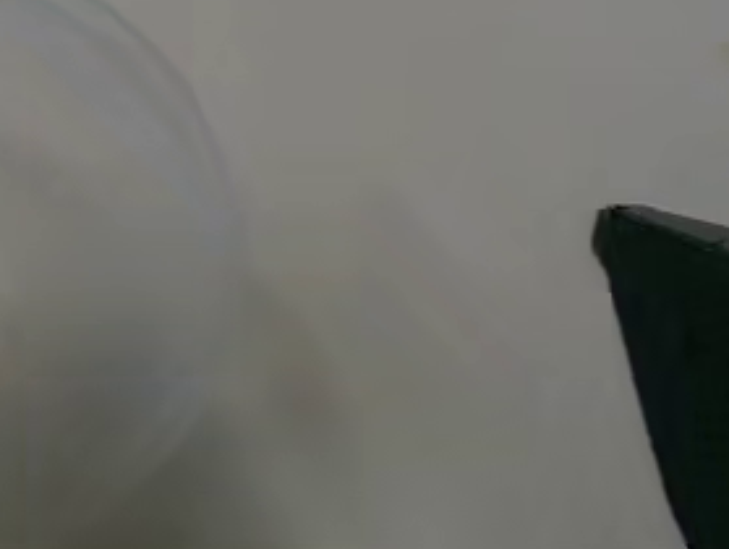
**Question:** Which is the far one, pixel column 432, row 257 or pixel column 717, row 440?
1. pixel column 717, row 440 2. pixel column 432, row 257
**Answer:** 2

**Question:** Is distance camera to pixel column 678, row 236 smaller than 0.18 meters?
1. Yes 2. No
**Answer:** 1

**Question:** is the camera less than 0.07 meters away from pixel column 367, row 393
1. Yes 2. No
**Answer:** 2

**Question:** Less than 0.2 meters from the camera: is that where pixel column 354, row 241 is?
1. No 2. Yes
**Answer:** 2

